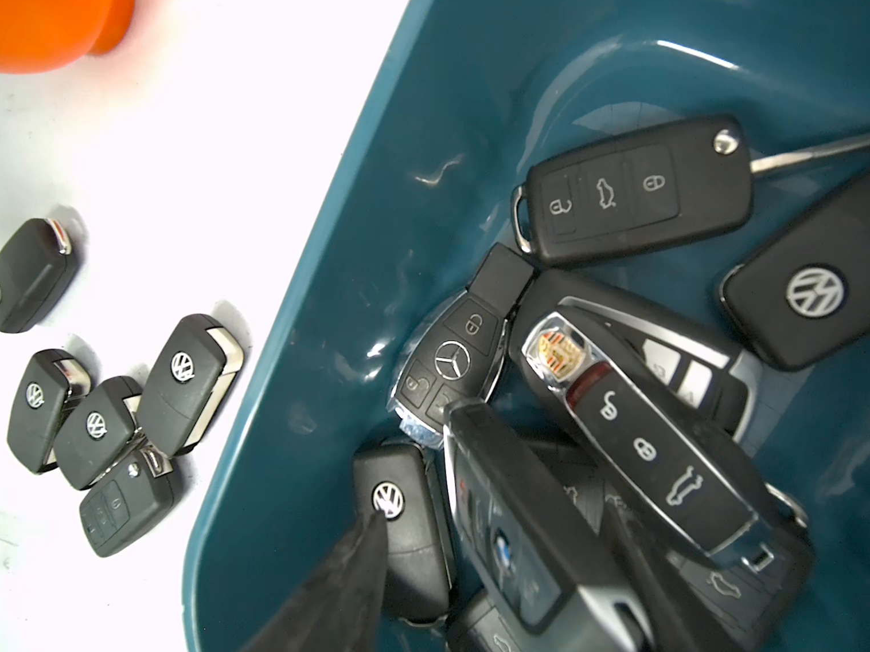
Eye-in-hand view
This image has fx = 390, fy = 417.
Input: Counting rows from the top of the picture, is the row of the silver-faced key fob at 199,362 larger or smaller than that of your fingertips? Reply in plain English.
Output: The row number is smaller for the silver-faced key fob at 199,362.
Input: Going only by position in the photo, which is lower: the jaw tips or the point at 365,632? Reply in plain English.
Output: The point at 365,632 is lower in the photo.
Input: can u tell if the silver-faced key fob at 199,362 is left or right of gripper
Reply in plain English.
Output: Compared with the jaws, the silver-faced key fob at 199,362 is off to the left.
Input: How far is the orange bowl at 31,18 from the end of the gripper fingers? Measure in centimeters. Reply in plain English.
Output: From the fingertips, the distance to the orange bowl at 31,18 comes to 25.0 centimeters.
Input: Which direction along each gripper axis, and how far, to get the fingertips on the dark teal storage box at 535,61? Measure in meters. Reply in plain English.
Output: In the end effector's own frame, reaching the dark teal storage box at 535,61 takes a move of 0.014 meters right, 0.100 meters up and 0.084 meters forward.
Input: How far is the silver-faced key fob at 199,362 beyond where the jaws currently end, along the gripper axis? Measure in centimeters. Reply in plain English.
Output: Ignoring sideways offset, the silver-faced key fob at 199,362 is ahead of the fingertips along the tool axis by 8.1 centimeters.
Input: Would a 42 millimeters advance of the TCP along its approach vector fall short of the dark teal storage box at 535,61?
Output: yes
